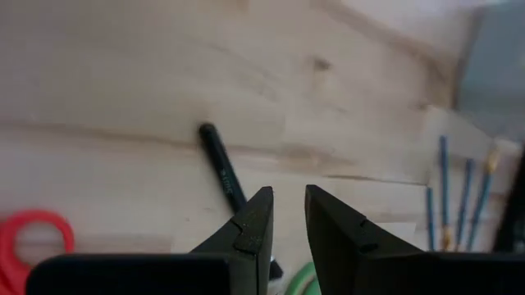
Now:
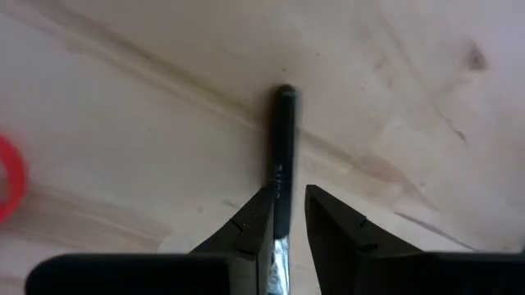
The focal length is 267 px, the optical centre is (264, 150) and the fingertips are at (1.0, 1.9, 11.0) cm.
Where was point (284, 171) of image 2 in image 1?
[227, 173]
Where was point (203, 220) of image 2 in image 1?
[193, 227]
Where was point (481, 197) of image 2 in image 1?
[382, 144]
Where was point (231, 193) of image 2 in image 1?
[204, 201]
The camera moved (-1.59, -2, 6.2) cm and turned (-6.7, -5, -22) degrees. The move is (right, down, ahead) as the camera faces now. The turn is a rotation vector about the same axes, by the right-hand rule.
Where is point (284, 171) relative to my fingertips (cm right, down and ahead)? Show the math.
Same point in image 1: (227, 173)
Lens distortion: small
With the camera's turn undone = (227, 173) rotated by (6.7, 5, 22) degrees = (250, 131)
Disparity in y = 131 - 171 = -40 px
Pixels from centre = 131 - 150 = -19 px
Depth = (focal length · move down - pixels from centre · move ahead) / disparity = (267 · (-2) - (-19) · 6.2) / (-40) = (-534 - (-117.8)) / (-40) = -416.2 / (-40) = 10.4 cm
Right of the camera = (x - centre x) · depth / focal length = (284 - 264) · 10.4 / 267 = 0.8 cm
Down from the camera = (y - centre y) · depth / focal length = (171 - 150) · 10.4 / 267 = 0.8 cm
Offset = (right, down, depth) - fingertips = (0.8, 0.8, 10.4) - (1.0, 1.9, 11.0) = (-0.2, -1.1, -0.6) cm
Between the fingers? maybe
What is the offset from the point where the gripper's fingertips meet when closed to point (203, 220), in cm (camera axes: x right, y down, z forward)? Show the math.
Same point in image 1: (193, 227)
Lens distortion: small
With the camera's turn undone = (193, 227) rotated by (6.7, 5, 22) degrees = (201, 167)
Disparity in y = 167 - 220 = -53 px
Pixels from centre = 167 - 150 = 17 px
Depth = (focal length · move down - pixels from centre · move ahead) / disparity = (267 · (-2) - 17 · 6.2) / (-53) = (-534 - 105.4) / (-53) = -639.4 / (-53) = 12.1 cm
Right of the camera = (x - centre x) · depth / focal length = (203 - 264) · 12.1 / 267 = -2.8 cm
Down from the camera = (y - centre y) · depth / focal length = (220 - 150) · 12.1 / 267 = 3.2 cm
Offset = (right, down, depth) - fingertips = (-2.8, 3.2, 12.1) - (1.0, 1.9, 11.0) = (-3.8, 1.3, 1.1) cm
Between the fingers? maybe
